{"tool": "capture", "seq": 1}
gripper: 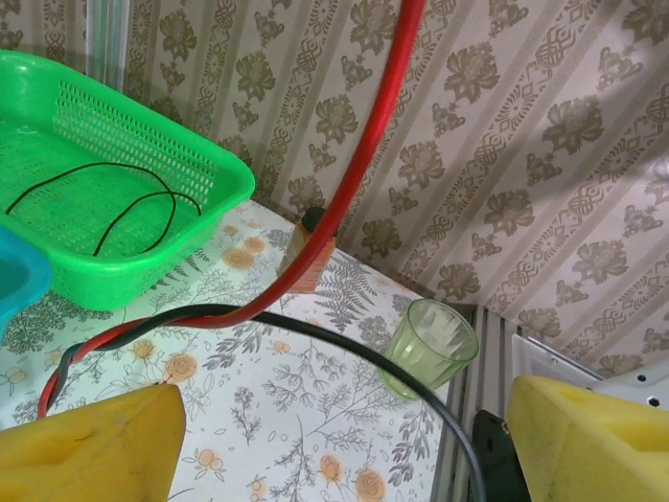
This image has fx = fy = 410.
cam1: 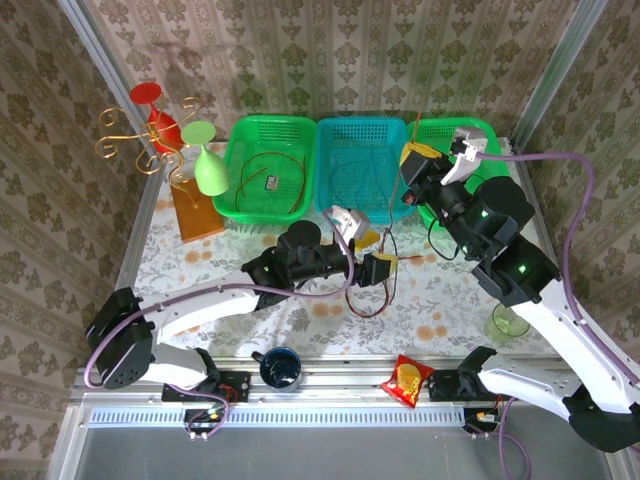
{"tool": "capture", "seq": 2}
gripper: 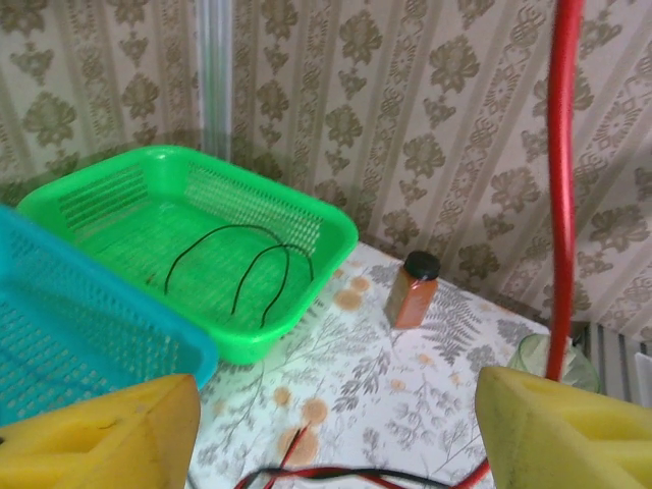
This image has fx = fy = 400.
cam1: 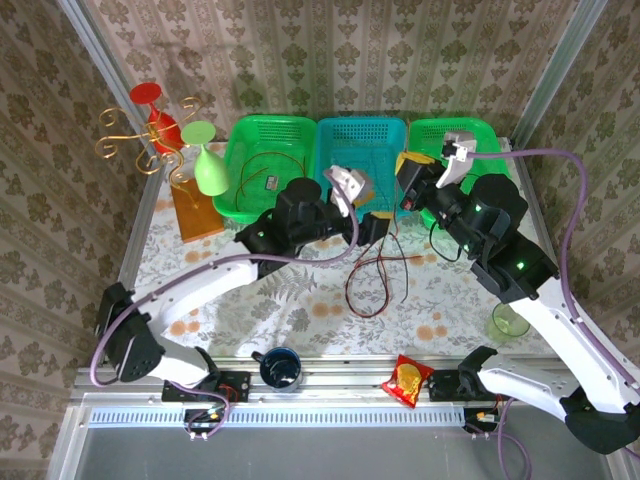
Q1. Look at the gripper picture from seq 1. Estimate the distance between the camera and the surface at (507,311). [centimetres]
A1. 64.2 cm

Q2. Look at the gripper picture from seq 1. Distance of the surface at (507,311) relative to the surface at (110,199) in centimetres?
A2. 59.3 cm

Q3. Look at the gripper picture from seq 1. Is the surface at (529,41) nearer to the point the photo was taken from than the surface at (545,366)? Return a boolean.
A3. True

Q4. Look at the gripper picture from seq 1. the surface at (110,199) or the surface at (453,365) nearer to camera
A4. The surface at (453,365)

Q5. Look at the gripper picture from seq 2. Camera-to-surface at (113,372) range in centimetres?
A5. 41.6 cm

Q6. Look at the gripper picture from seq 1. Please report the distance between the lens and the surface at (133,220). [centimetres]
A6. 49.7 cm

